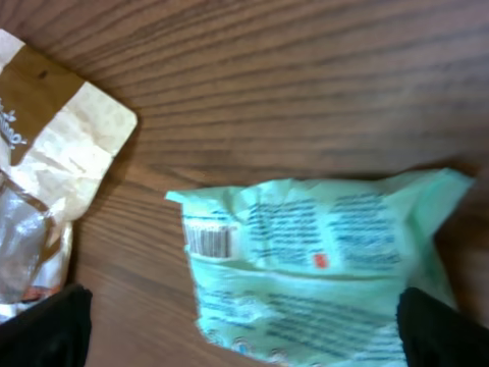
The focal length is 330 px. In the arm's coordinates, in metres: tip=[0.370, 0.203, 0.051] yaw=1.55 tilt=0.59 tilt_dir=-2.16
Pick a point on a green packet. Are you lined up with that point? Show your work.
Green packet: pixel (309, 249)
Going straight down, the gripper lands at: (299, 264)
Offset right in the image ≈ 0.005 m
Offset up in the image ≈ 0.007 m
Image right, in the arm's axes = (cos(yaw), sin(yaw)) = (cos(1.55), sin(1.55)) = (0.021, 1.000)
Image up, in the arm's axes = (-sin(yaw), cos(yaw)) = (-1.000, 0.021)
Move = offset right × image right + offset up × image up = 0.005 × (0.021, 1.000) + 0.007 × (-1.000, 0.021) = (-0.007, 0.005) m
Target = tip + move = (0.370, 0.203) + (-0.007, 0.005) = (0.363, 0.208) m
Length of the move = √((-0.007)² + 0.005²) = 0.009 m
Lined up (within 0.02 m)? 0.009 < 0.02, so yes
